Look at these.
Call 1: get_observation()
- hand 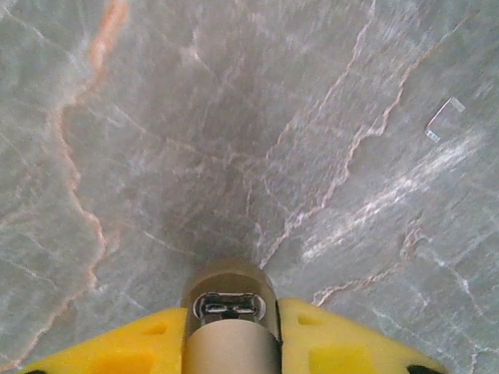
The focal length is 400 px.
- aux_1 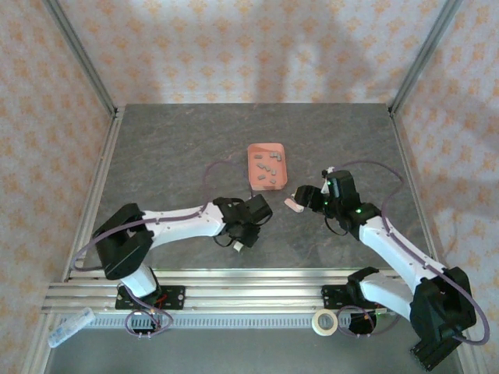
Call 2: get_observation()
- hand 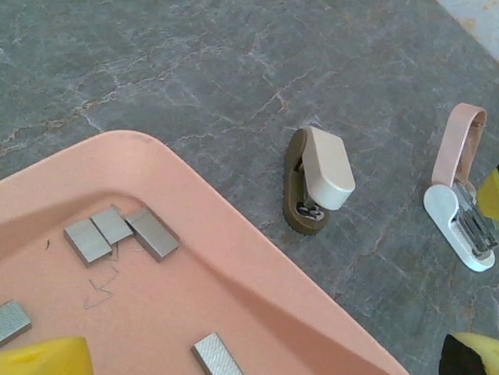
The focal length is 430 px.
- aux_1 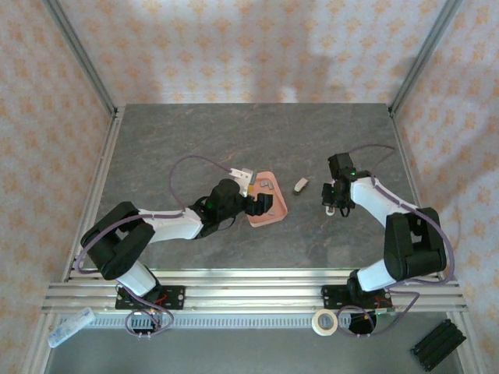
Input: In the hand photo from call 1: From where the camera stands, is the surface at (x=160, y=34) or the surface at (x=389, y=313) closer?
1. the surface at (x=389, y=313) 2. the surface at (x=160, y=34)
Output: 2. the surface at (x=160, y=34)
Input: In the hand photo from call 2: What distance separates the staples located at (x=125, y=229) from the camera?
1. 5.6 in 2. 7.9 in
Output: 2. 7.9 in
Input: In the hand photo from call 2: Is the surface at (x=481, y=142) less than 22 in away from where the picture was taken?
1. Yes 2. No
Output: 1. Yes
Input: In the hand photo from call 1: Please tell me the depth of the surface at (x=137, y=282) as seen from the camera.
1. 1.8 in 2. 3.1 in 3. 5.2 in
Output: 3. 5.2 in
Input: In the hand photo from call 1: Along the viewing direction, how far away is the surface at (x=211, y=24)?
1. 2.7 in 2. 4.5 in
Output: 2. 4.5 in
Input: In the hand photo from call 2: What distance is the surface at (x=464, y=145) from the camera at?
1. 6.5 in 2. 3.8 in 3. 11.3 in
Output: 3. 11.3 in
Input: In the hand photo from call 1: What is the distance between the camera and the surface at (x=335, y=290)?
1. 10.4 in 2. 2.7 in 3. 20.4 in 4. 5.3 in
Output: 4. 5.3 in
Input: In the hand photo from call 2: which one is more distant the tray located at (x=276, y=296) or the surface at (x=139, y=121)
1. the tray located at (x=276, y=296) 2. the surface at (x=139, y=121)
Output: 2. the surface at (x=139, y=121)
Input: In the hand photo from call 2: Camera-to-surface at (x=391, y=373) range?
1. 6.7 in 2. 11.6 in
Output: 1. 6.7 in
